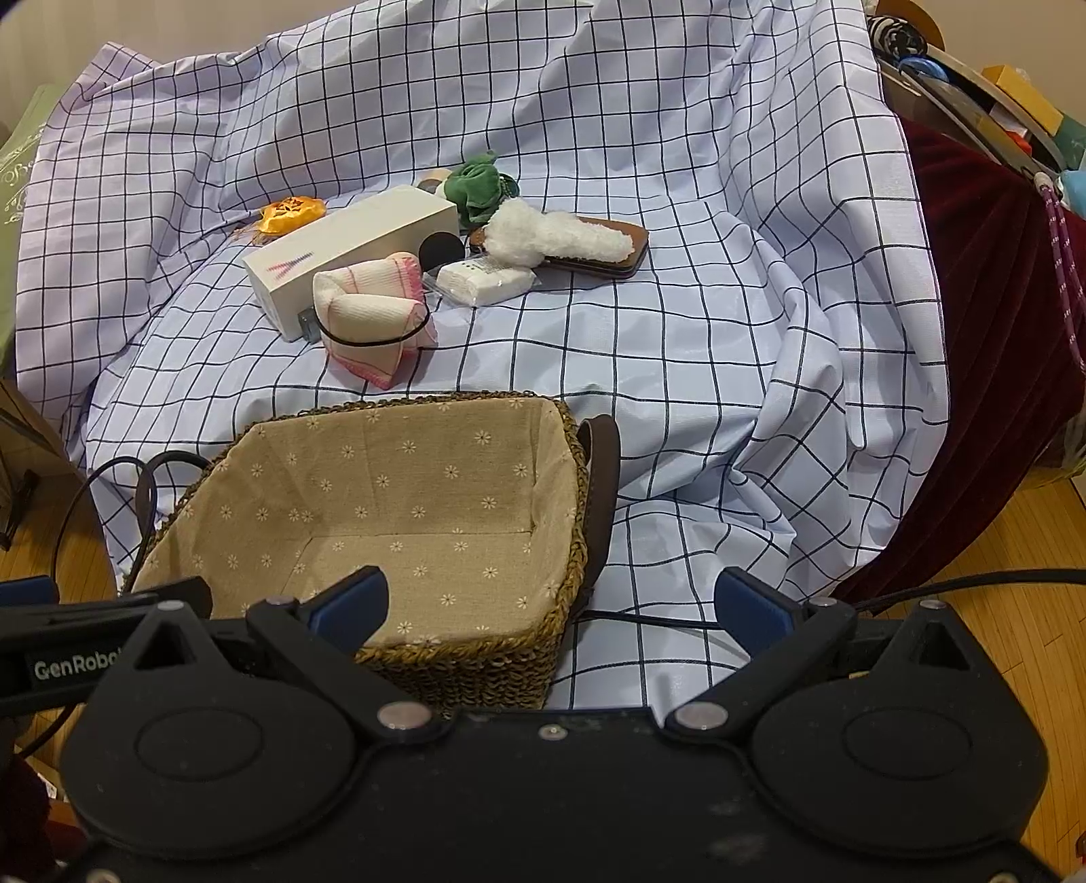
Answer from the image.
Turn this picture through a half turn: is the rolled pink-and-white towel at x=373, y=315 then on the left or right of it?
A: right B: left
A
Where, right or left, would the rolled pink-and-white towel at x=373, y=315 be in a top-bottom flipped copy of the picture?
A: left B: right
A
